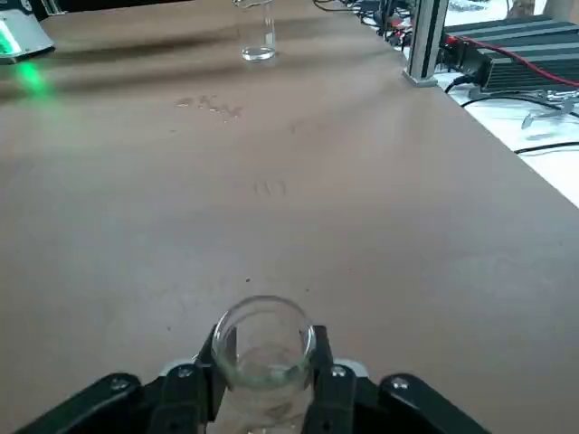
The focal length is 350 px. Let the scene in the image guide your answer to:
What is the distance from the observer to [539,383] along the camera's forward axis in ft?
0.80

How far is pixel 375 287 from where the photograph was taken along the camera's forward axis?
314mm

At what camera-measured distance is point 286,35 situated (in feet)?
3.23

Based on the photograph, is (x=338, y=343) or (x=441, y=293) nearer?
(x=338, y=343)

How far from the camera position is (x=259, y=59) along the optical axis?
2.743ft

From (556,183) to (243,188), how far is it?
375 mm

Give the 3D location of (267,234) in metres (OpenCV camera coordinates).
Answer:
(-0.025, 0.017, 0.375)

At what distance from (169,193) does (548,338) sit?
0.41 m

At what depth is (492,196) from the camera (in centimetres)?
39.9

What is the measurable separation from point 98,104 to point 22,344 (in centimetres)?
54.3

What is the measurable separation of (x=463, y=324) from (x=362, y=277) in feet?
0.30

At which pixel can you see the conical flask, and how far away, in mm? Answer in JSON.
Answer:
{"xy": [264, 347], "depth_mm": 147}

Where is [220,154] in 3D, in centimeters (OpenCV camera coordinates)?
(-10.3, -9.4, 51.0)

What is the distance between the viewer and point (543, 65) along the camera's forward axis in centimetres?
57.6

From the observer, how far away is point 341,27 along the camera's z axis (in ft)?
3.35

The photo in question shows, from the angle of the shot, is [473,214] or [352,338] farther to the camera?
[473,214]

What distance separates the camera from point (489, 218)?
37.2 centimetres

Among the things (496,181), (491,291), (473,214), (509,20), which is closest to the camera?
(491,291)
